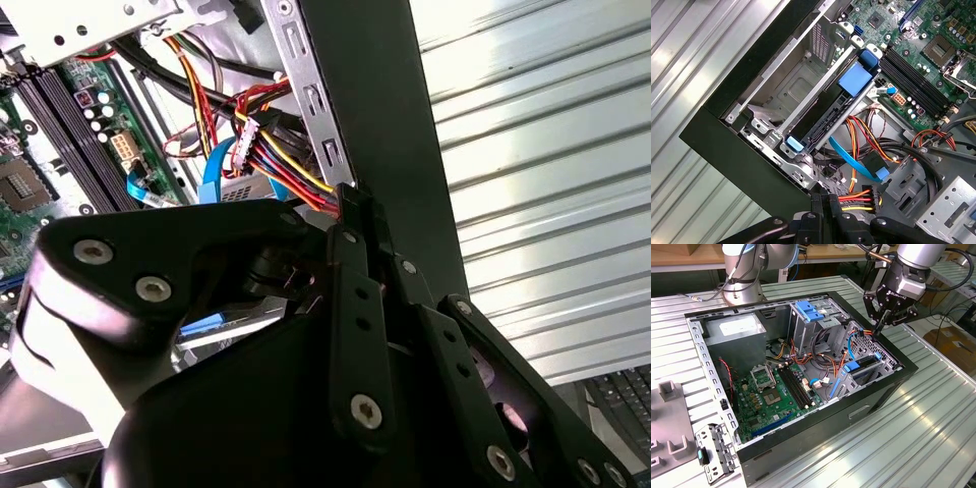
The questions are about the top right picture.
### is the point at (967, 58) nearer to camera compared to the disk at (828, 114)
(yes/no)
No.

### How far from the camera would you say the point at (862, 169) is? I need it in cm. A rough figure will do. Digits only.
22

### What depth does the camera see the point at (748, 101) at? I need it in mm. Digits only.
180

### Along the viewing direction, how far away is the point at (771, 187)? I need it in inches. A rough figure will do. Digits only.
7

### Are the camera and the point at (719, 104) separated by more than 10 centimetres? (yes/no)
Yes.

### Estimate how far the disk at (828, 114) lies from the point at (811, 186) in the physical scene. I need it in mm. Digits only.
69

